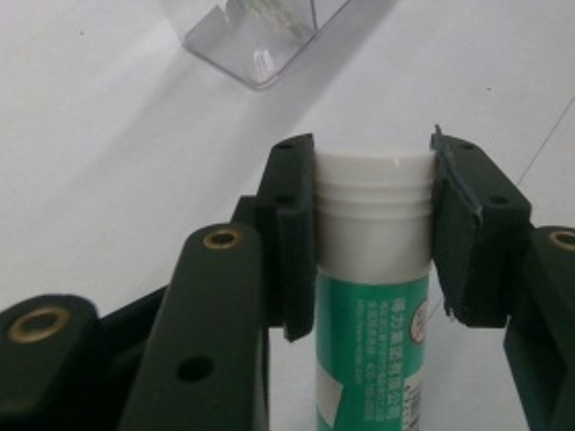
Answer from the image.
what depth is pixel (510, 278) at
7.8 cm
How far from the camera would you say pixel (448, 399) is?
14.7 cm
Tell me the distance between the camera and the white counter at (91, 175).
21.2 cm
Need the farther of pixel (44, 325) and pixel (465, 62) from the camera.
Pixel (465, 62)
Estimate the distance that separates the white counter at (91, 175) and pixel (465, 62).
18.0 cm
How far does pixel (467, 393) lie from the point of view of this shot?
14.6 cm
Need depth of pixel (294, 54) from the camera.
21.8 cm
